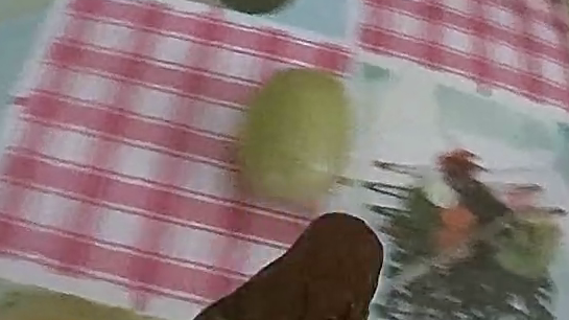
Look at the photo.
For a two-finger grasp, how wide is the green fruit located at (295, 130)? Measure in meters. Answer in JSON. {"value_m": 0.040}
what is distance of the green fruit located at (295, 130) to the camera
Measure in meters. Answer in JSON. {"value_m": 0.216}
